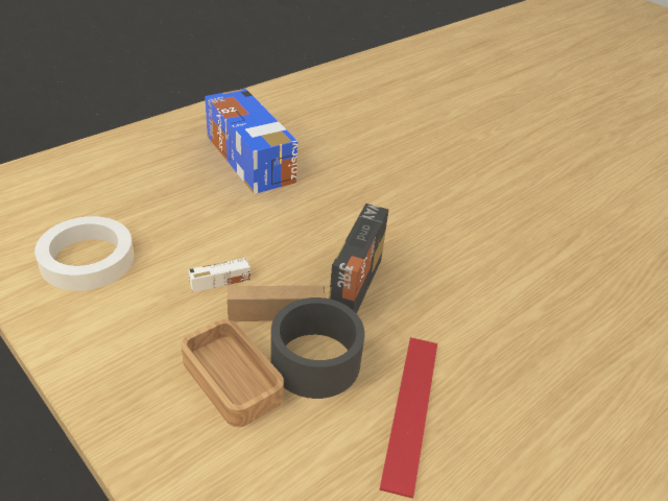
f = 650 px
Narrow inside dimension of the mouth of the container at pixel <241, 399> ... 5.0 cm
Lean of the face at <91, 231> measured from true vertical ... 0 deg
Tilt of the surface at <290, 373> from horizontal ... 90 deg
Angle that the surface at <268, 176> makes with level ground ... 90 deg
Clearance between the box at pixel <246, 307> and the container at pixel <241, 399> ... 2.1 cm
